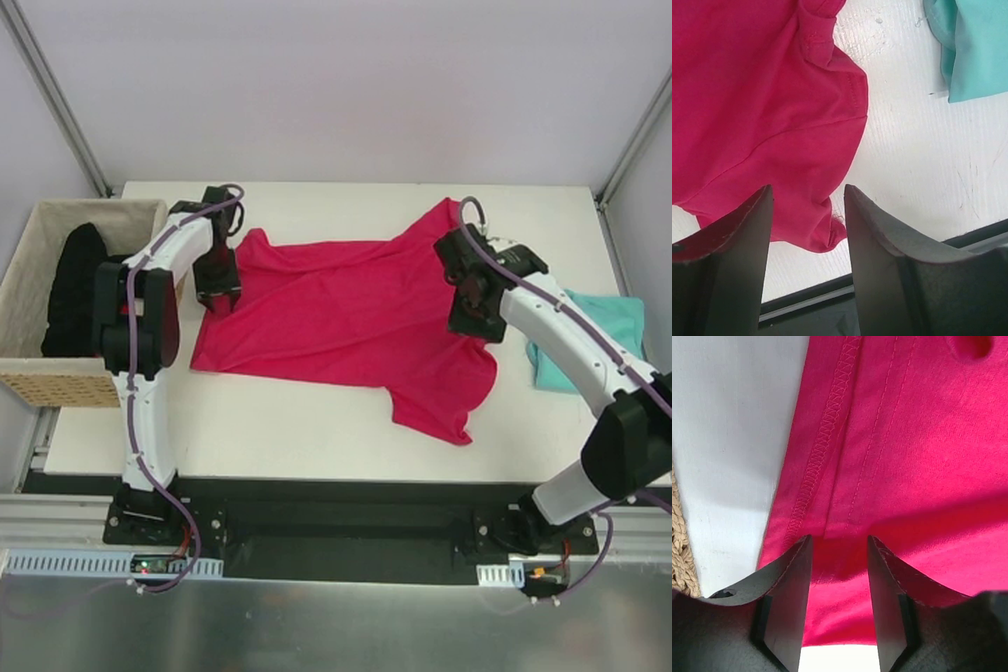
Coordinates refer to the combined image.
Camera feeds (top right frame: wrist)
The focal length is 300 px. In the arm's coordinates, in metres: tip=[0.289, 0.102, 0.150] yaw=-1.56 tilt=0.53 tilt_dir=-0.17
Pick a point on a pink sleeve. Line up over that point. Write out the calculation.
Pink sleeve: at (825, 121)
Spot straight below the gripper: (794, 126)
Error right in the picture ≈ 0.028 m
Error up in the picture ≈ 0.005 m
Picture right, in the arm's axes = (cos(yaw), sin(yaw)) = (cos(-1.56), sin(-1.56)) = (0.011, -1.000)
Picture up, in the arm's axes = (-sin(yaw), cos(yaw)) = (1.000, 0.011)
Move = error right · picture right + error up · picture up = 0.028 · (0.011, -1.000) + 0.005 · (1.000, 0.011) = (0.005, -0.028) m
New position = tip + move = (0.289, 0.102) + (0.005, -0.028) = (0.294, 0.074) m
Distance to move = √(0.005² + (-0.028)²) = 0.028 m
Lined up before moving (within 0.02 m)? 0.028 ≥ 0.02, so no
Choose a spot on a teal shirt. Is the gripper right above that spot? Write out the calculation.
Teal shirt: at (1000, 30)
Spot straight below the gripper: (794, 126)
Error right in the picture ≈ 0.161 m
Error up in the picture ≈ 0.079 m
Picture right, in the arm's axes = (cos(yaw), sin(yaw)) = (cos(-1.56), sin(-1.56)) = (0.011, -1.000)
Picture up, in the arm's axes = (-sin(yaw), cos(yaw)) = (1.000, 0.011)
Move = error right · picture right + error up · picture up = 0.161 · (0.011, -1.000) + 0.079 · (1.000, 0.011) = (0.081, -0.160) m
New position = tip + move = (0.289, 0.102) + (0.081, -0.160) = (0.370, -0.058) m
Distance to move = √(0.081² + (-0.160)²) = 0.179 m
Lined up (within 0.02 m)? 0.179 ≥ 0.02, so no
